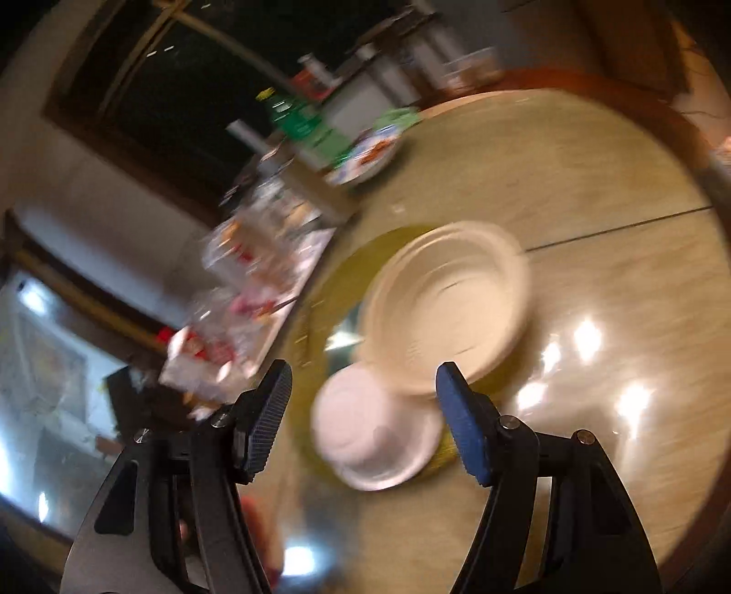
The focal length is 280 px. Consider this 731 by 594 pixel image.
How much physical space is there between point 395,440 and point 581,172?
0.337 m

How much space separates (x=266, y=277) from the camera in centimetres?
48.7

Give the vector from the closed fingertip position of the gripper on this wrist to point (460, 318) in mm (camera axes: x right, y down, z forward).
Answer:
(85, -19, 104)

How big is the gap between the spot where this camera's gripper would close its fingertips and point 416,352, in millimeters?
123

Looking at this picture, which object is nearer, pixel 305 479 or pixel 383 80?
pixel 305 479

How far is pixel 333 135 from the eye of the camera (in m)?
0.707

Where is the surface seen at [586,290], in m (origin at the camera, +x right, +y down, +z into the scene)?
(0.193, -0.007, 0.185)

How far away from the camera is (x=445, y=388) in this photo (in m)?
0.103

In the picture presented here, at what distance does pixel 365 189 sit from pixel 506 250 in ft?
1.392

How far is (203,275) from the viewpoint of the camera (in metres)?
1.635

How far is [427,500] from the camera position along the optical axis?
0.653 ft

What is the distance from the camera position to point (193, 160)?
4.260 ft

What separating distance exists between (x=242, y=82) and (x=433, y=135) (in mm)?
1312

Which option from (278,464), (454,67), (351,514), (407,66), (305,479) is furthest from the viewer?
(407,66)

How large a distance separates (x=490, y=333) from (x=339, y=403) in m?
0.136

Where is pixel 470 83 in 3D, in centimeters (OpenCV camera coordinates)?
(25.3, -50.1, 47.7)

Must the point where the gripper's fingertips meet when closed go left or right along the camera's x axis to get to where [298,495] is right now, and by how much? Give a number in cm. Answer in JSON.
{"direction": "left", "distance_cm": 8.5}

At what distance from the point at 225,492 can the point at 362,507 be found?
255mm

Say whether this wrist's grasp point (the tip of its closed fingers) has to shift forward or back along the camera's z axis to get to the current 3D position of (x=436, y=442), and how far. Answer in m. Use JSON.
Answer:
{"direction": "forward", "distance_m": 0.069}

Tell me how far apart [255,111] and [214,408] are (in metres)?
1.484

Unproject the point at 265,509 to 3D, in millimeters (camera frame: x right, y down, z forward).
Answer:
(-148, 323, 324)

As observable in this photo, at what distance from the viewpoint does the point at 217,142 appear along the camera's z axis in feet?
4.193

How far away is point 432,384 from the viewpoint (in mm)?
180

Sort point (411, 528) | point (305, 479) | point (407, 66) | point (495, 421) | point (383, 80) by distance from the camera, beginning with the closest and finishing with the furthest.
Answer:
point (495, 421), point (411, 528), point (305, 479), point (407, 66), point (383, 80)

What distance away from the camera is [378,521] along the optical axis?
21.5 centimetres

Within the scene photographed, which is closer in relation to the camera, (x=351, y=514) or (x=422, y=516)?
(x=422, y=516)
